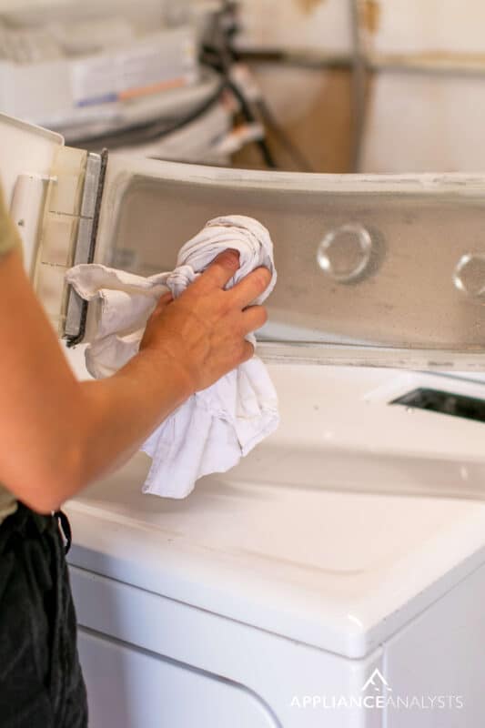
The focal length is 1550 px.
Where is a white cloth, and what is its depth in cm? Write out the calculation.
Location: (211, 407)
Edges: (181, 248), (206, 472)
Size in pixels = √((206 - 181)² + (472 - 248)²) = 225 px
Physical size ≈ 25.0 cm
Depth = focal length × physical size / size in pixels = 1550 × 25.0 / 225 = 172.2 cm
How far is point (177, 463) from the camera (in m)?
1.74
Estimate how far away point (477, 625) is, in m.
1.73
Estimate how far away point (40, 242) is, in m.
1.75
